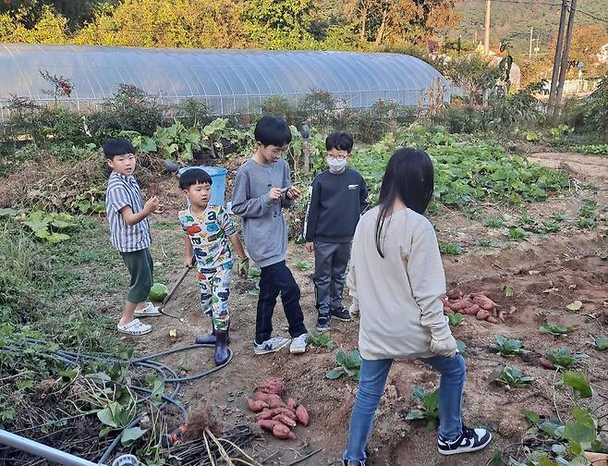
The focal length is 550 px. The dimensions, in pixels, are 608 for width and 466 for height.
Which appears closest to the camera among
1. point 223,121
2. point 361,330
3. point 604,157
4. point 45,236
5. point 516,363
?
point 361,330

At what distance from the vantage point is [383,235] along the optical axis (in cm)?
233

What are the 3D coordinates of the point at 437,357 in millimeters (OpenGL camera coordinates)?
(602, -560, -2479)

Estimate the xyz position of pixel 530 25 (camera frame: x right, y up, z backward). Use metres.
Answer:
(32.45, 29.68, -78.69)

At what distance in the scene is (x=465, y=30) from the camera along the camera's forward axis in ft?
238

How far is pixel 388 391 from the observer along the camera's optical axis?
3.29 metres

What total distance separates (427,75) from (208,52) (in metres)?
6.94

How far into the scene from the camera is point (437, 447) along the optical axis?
112 inches

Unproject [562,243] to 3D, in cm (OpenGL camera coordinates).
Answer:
(304, -13, -647)

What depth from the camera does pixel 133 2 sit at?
2112 cm

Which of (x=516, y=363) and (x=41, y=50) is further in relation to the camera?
(x=41, y=50)

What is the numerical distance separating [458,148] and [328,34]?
17.0m

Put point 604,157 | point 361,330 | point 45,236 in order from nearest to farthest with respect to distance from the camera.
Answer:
point 361,330 → point 45,236 → point 604,157

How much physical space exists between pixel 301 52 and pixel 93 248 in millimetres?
11684

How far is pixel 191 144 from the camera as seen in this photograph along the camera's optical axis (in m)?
10.2

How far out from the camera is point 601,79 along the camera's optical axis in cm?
1628

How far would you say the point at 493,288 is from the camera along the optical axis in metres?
5.14

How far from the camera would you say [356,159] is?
9250 mm

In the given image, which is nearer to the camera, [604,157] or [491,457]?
[491,457]

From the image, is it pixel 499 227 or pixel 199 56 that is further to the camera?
pixel 199 56

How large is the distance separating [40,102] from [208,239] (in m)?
9.40

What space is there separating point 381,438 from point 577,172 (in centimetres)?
922

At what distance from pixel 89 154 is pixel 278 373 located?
6.41 metres
